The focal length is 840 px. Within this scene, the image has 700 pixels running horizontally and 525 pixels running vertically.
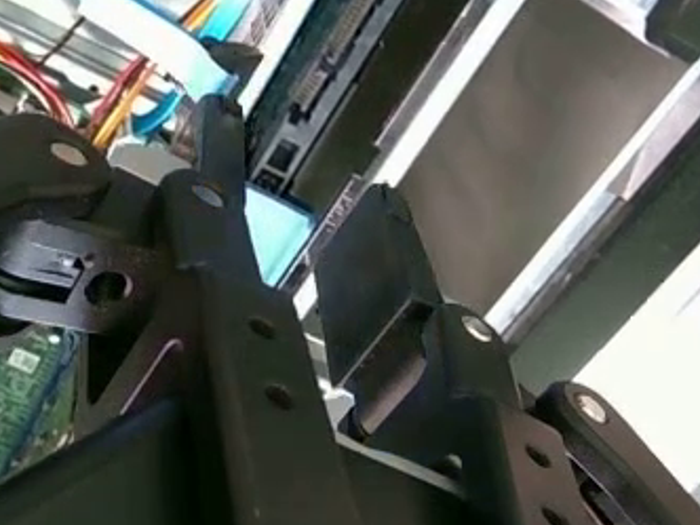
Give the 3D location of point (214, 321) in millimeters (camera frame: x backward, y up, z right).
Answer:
(-88, -6, -15)

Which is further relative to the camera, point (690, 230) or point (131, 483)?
point (690, 230)

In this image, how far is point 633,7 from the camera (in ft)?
0.606

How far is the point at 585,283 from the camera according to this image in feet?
0.663

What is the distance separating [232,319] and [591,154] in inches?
6.44

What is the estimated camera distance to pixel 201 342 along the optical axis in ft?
0.284

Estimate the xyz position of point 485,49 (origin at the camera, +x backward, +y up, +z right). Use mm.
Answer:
(-190, 47, 29)

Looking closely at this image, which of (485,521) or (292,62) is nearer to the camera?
(485,521)

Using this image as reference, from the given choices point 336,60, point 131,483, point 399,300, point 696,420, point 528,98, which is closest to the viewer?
point 131,483

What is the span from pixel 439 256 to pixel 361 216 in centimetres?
14.5

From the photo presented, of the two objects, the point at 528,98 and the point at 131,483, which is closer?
the point at 131,483

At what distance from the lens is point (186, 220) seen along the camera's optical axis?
0.109 m

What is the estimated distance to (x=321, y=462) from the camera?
0.256ft

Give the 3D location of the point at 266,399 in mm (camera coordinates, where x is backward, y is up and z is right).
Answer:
(-82, -13, -8)

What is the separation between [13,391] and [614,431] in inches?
13.18

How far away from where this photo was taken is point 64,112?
25.6 cm

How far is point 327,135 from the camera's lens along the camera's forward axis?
19.6 centimetres

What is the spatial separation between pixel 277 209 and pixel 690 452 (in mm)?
377

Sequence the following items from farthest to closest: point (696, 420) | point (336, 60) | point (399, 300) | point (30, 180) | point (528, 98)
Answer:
point (696, 420), point (528, 98), point (336, 60), point (399, 300), point (30, 180)

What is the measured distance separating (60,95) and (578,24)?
164 mm

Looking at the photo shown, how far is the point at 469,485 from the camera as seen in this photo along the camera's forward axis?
97mm

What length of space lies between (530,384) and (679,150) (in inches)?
2.57

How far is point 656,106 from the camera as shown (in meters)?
0.199
